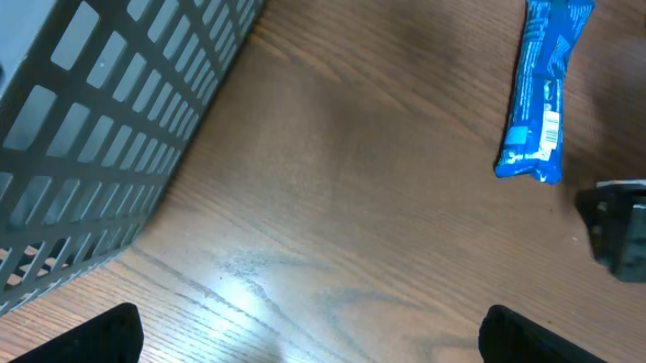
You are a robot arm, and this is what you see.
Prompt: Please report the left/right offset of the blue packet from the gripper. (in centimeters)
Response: 24.9 to the right

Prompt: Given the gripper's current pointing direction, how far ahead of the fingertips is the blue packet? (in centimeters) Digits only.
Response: 32.9

